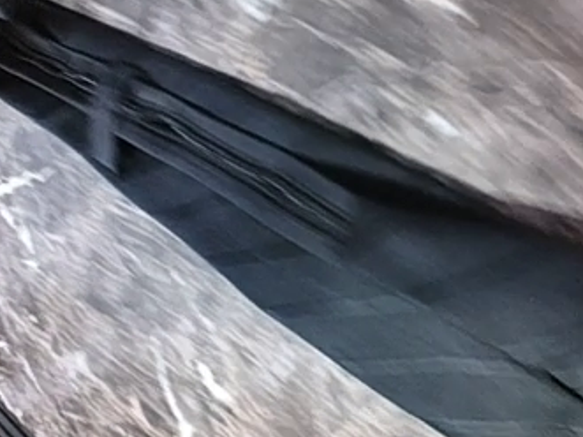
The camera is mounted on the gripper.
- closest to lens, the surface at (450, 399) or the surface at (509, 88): surface at (509, 88)
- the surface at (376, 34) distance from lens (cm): 14.2
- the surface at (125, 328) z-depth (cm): 27.2
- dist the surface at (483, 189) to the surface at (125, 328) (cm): 19.2
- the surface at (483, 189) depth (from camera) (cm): 13.5
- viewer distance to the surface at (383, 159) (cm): 15.1
